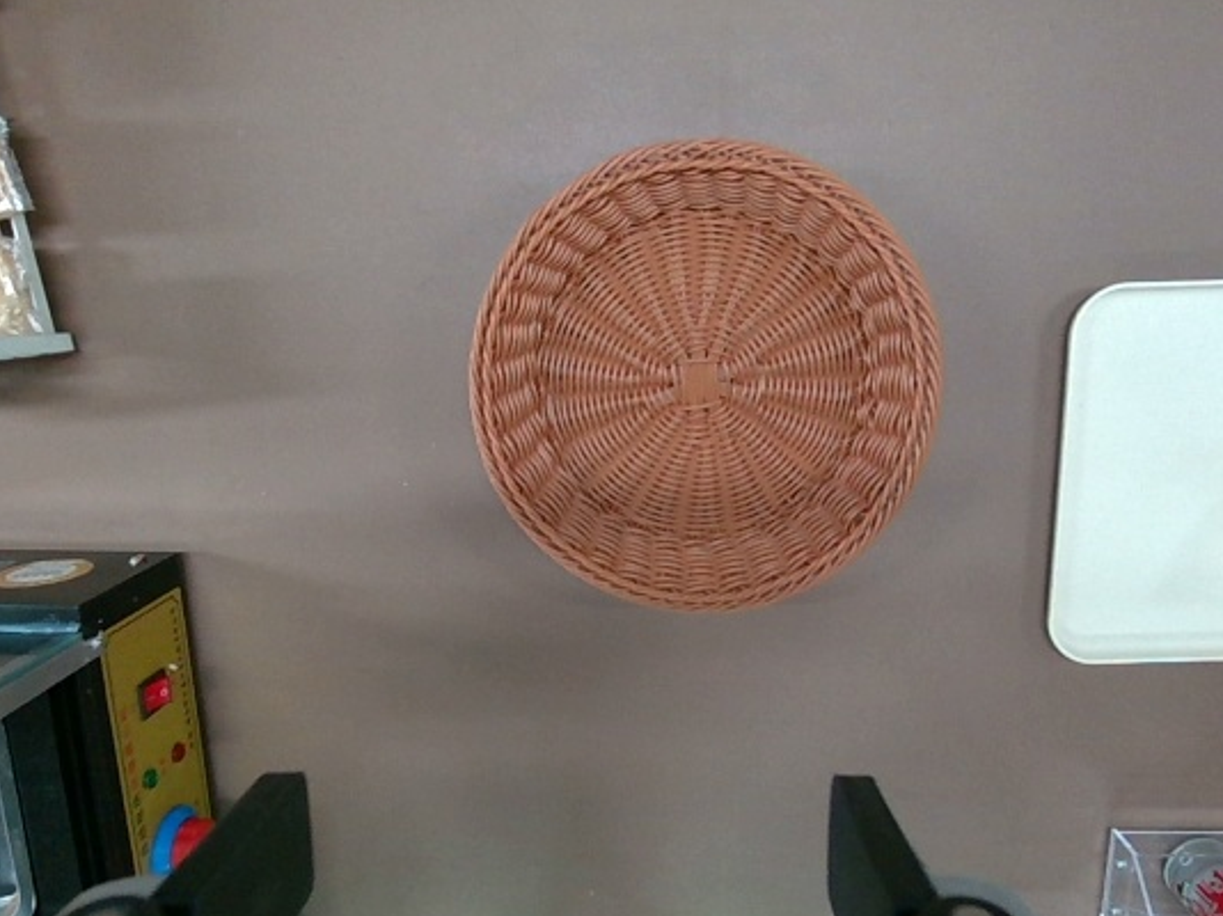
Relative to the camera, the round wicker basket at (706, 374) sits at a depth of 23.3 inches.
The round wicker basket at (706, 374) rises 2.4 inches from the table.
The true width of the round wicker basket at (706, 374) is 11.4 inches.
